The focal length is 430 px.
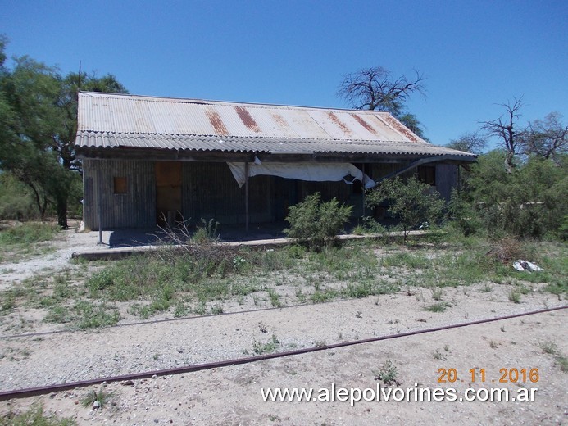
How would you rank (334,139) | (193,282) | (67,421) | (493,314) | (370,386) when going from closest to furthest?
(67,421)
(370,386)
(493,314)
(193,282)
(334,139)

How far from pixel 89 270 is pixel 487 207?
436 inches

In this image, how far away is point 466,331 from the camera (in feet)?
17.8

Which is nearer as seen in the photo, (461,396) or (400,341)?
(461,396)

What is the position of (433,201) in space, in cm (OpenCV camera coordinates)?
(413, -33, 1188)

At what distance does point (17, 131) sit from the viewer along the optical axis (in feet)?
54.9

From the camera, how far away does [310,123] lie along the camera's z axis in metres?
18.4

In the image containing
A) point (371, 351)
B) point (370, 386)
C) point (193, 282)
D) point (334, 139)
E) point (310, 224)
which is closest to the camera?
point (370, 386)

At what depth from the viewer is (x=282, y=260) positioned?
937 cm

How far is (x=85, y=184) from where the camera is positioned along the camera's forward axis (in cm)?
1432

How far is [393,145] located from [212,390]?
1475cm

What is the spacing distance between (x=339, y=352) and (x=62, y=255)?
8.06 metres

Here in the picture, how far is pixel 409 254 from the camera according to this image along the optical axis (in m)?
10.7

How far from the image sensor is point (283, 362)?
450cm

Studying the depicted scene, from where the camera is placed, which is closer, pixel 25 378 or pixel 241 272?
pixel 25 378

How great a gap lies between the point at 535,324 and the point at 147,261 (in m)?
6.87

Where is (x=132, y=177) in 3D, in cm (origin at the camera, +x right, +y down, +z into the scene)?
(-505, -119, 1430)

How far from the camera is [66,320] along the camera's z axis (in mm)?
5660

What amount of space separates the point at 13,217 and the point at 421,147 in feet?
66.2

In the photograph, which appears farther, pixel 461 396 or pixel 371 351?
pixel 371 351

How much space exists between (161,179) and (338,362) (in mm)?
11614

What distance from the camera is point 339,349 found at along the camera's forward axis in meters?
4.85

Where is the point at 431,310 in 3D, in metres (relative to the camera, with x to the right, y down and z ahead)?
(2.16, 1.43, 6.28)
